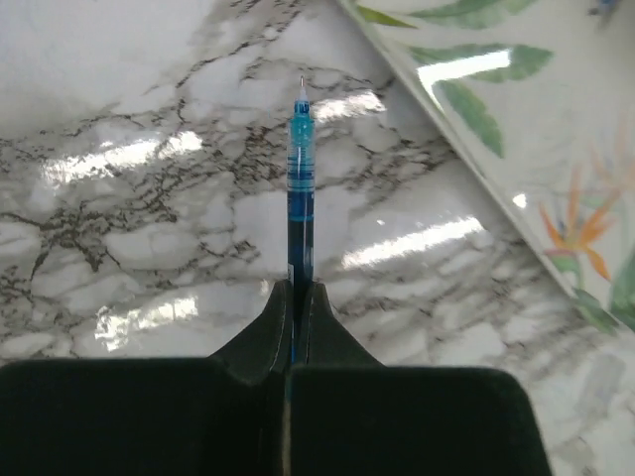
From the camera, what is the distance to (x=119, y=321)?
186 mm

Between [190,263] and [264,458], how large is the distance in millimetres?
133

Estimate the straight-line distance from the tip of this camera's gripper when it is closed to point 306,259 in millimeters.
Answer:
17

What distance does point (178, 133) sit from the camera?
0.556 ft

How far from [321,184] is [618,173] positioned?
0.168m

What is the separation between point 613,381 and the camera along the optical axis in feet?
0.867

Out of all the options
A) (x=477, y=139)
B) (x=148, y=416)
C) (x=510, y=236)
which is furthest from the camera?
(x=510, y=236)

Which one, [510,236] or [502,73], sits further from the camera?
[510,236]

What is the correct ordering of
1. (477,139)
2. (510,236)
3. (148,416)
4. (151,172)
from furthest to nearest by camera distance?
1. (510,236)
2. (477,139)
3. (151,172)
4. (148,416)

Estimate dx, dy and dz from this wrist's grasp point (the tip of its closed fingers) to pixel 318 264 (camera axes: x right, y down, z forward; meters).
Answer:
(0.006, -0.008, 0.049)

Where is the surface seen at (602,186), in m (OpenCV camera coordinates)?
(0.158, -0.031, 0.215)

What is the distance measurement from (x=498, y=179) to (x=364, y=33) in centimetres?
10.0

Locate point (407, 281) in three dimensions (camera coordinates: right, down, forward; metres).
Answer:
(0.047, 0.021, 0.211)

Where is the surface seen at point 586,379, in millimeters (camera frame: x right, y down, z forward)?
(180, 92, 259)

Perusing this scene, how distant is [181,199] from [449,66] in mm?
140

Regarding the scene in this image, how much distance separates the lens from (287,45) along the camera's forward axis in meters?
0.169

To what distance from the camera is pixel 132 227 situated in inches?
6.92

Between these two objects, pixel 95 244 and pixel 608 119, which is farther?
pixel 608 119

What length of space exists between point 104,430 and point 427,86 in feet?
0.616

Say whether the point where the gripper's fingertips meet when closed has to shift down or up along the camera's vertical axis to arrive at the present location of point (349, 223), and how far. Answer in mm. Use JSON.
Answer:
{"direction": "up", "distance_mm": 28}

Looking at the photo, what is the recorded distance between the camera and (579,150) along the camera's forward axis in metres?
0.206

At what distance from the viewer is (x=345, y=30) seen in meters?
0.172

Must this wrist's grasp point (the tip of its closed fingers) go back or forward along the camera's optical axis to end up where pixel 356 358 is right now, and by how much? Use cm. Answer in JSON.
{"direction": "back", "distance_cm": 7.1}

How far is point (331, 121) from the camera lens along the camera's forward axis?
0.181 metres

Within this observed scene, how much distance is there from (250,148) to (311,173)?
0.057 meters

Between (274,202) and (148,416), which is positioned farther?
(274,202)

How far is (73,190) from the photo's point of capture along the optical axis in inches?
6.57
